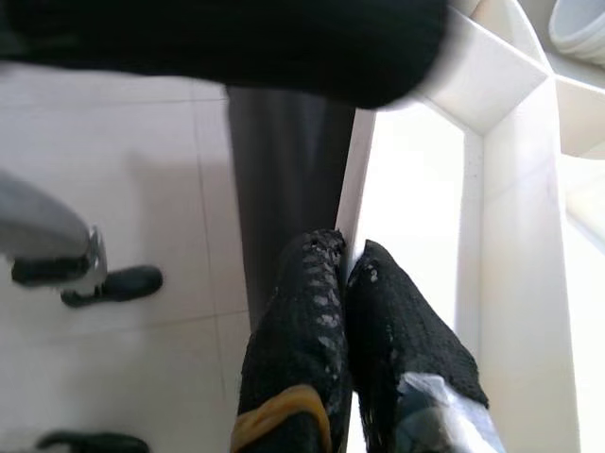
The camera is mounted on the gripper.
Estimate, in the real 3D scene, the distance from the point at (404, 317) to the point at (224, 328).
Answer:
About 0.718 metres.
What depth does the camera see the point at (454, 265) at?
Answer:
About 0.157 metres.
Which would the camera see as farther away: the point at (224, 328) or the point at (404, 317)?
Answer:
The point at (224, 328).
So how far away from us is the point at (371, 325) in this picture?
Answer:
About 0.066 metres.
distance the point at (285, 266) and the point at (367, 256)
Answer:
About 0.020 metres.
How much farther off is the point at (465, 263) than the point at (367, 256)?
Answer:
About 0.079 metres.
